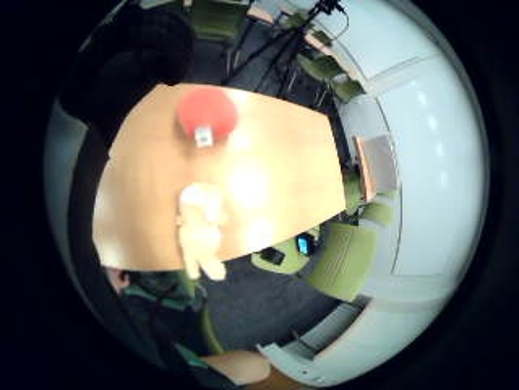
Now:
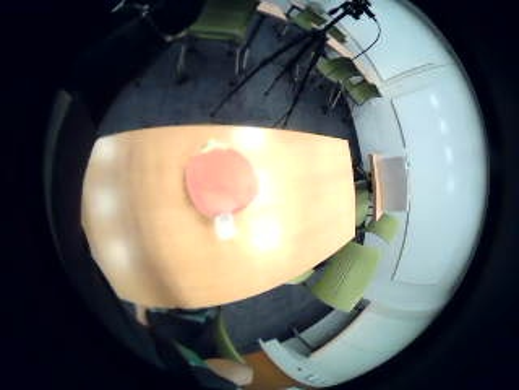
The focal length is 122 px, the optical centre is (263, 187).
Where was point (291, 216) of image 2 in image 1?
[273, 164]
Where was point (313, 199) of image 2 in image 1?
[296, 154]
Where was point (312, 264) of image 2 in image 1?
[301, 225]
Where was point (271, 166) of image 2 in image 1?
[253, 118]
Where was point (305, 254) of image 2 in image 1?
[293, 211]
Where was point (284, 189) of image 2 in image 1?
[265, 138]
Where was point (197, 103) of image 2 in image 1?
hidden
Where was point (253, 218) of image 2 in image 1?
[235, 156]
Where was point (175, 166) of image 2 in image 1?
[171, 107]
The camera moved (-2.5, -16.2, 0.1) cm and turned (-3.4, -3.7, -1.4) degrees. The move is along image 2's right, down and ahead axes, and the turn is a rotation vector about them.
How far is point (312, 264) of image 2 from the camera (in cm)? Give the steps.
Match in image 1: (301, 225)
Lens distortion: too large to triangulate
Depth ≈ 36.2 cm
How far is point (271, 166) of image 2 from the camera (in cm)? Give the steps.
Match in image 1: (253, 118)
Lens distortion: too large to triangulate
Depth ≈ 30.3 cm
